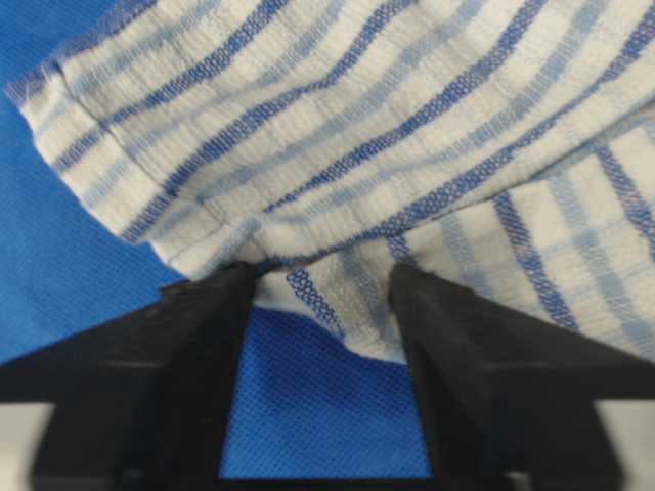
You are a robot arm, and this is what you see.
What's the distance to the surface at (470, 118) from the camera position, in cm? 16.9 cm.
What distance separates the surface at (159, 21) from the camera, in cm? 17.2 cm.
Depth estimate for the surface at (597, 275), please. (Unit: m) 0.166 m.
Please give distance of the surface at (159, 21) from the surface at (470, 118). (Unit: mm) 84 mm.
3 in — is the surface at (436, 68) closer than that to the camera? No.
